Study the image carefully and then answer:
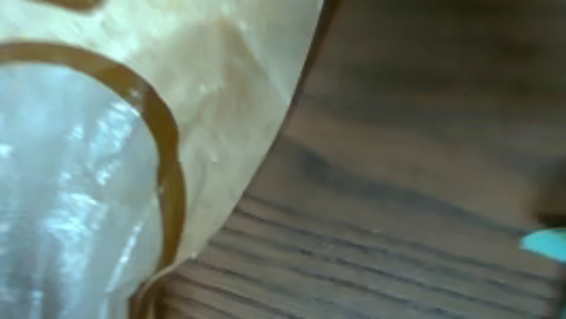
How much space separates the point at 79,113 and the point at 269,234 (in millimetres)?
48

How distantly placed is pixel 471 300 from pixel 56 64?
0.099m

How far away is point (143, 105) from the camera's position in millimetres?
139

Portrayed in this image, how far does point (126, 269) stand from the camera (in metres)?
0.143

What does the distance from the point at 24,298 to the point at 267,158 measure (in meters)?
0.059

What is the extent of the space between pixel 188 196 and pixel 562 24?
0.079 meters

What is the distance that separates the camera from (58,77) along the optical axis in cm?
14.3

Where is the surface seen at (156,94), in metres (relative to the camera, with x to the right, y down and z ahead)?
(-0.025, -0.013, 0.139)

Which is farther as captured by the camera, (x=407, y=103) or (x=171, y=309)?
(x=171, y=309)

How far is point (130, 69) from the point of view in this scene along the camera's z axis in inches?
5.50

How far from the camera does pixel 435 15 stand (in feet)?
0.428

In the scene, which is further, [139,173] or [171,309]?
[171,309]

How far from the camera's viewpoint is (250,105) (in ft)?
0.448

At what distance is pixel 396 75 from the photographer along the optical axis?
0.445 ft

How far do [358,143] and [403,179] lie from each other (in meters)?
0.012

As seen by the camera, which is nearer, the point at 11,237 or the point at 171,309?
the point at 11,237

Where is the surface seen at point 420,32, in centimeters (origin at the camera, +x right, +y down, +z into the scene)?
(2.7, -2.4, 13.2)

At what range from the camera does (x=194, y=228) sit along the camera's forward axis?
0.473ft

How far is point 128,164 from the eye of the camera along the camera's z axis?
0.461 feet

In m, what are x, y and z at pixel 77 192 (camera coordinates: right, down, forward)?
(-0.042, 0.007, 0.144)
